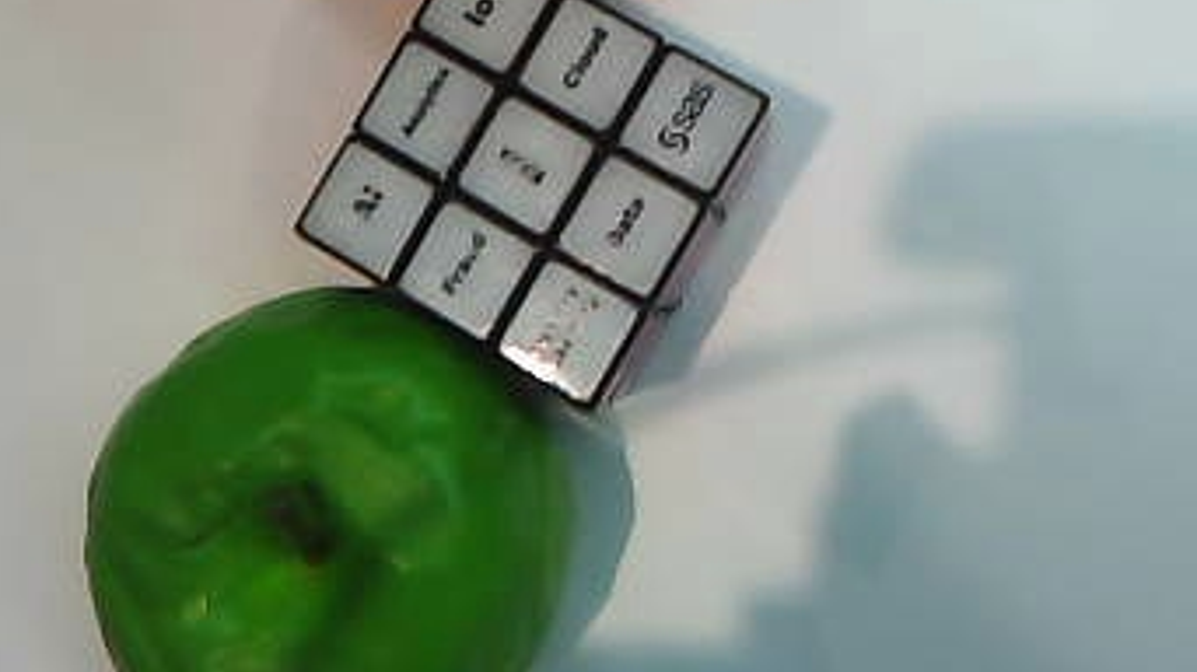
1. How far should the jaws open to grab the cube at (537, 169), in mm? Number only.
58
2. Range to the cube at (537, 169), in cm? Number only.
25
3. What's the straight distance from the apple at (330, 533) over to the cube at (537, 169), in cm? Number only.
6
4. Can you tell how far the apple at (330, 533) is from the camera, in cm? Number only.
24
